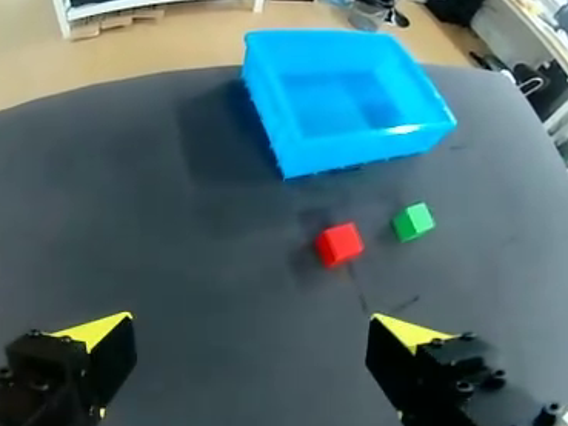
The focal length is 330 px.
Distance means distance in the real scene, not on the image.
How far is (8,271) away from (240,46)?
1534 mm

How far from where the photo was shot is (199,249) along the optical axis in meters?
0.285

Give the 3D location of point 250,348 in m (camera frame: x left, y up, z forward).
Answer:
(0.027, -0.115, 0.258)

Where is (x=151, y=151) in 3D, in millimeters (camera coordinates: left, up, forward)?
(138, 65, 316)

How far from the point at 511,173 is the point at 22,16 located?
2468mm

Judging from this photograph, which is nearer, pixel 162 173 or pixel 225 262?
pixel 225 262

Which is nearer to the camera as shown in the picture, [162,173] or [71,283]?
[71,283]

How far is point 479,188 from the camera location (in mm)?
417

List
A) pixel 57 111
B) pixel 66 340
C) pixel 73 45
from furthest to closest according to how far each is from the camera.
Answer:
pixel 73 45 → pixel 57 111 → pixel 66 340

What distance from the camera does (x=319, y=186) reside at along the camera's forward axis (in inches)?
13.58

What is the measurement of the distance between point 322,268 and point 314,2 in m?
2.118

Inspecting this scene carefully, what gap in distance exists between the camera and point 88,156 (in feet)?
0.963

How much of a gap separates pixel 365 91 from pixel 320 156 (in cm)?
18.6

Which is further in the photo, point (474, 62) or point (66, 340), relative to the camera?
point (474, 62)

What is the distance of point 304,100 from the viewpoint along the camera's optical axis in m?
0.387

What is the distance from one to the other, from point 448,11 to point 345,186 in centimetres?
282.2

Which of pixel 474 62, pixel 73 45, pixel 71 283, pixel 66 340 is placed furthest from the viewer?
pixel 474 62

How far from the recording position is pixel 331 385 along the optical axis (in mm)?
262

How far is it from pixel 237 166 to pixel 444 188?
0.270 meters

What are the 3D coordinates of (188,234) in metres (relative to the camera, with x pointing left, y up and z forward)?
(0.088, -0.020, 0.290)

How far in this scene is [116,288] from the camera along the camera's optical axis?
0.813 feet

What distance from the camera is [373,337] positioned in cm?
9.2

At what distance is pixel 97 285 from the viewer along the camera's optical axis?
24.3 cm
